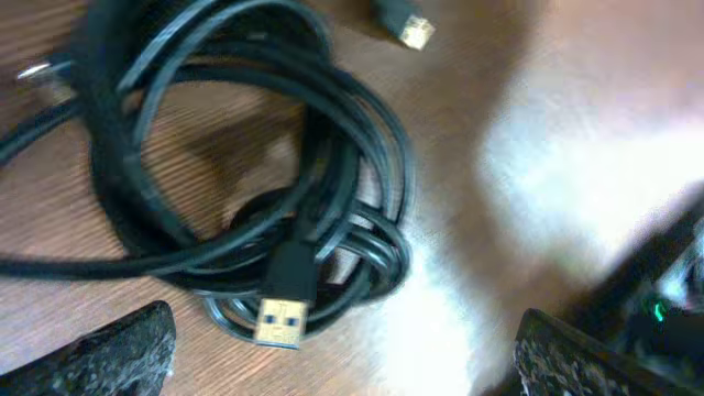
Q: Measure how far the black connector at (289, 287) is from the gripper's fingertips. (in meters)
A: 0.020 m
